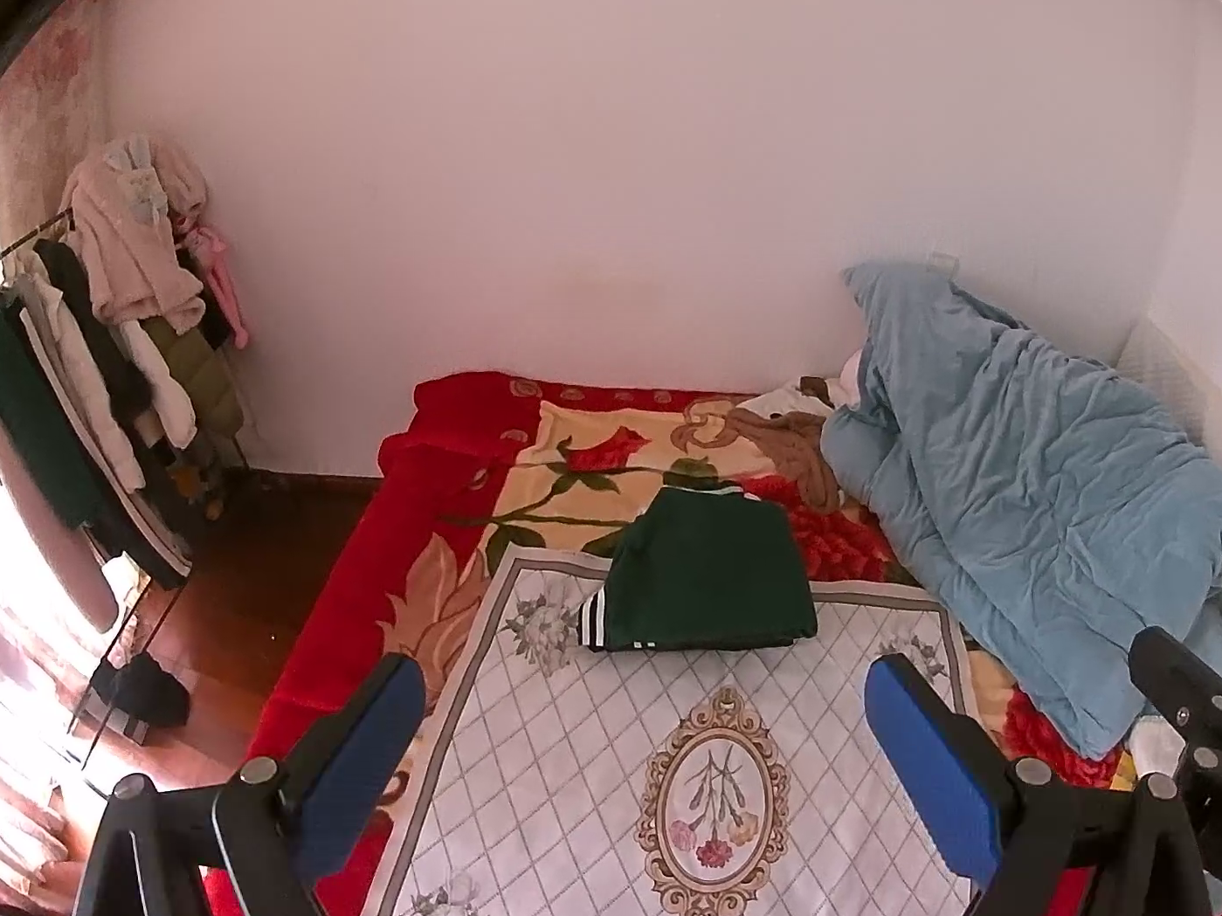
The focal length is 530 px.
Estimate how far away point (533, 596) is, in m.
1.107
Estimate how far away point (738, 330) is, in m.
1.484
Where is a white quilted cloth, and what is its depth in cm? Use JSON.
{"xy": [604, 816], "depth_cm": 77.5}
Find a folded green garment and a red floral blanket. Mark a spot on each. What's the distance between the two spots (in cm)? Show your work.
Folded green garment: pixel (704, 572), depth ≈ 99.0 cm
Red floral blanket: pixel (324, 659), depth ≈ 93.7 cm
Gap across the image ≈ 79.7 cm
Depth gap = 99.0 − 93.7 = 5.3 cm
Distance = √(gap across the image² + depth gap²) = √(79.7² + 5.3²) = 79.9 cm
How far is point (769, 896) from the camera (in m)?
0.662
